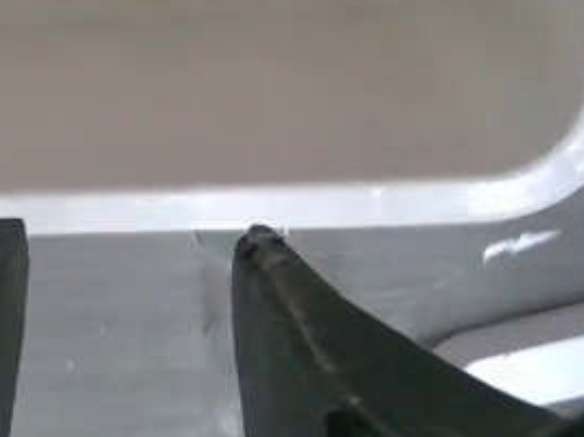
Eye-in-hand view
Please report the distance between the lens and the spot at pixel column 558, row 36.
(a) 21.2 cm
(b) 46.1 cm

a

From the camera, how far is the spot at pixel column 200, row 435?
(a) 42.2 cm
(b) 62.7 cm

a

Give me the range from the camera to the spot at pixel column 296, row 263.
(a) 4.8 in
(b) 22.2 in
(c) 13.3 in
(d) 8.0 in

a

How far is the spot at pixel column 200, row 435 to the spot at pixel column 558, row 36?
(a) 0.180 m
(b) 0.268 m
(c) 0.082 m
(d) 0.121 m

b

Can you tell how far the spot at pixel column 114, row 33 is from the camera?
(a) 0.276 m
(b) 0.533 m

a

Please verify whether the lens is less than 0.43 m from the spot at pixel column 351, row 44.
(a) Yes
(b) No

a

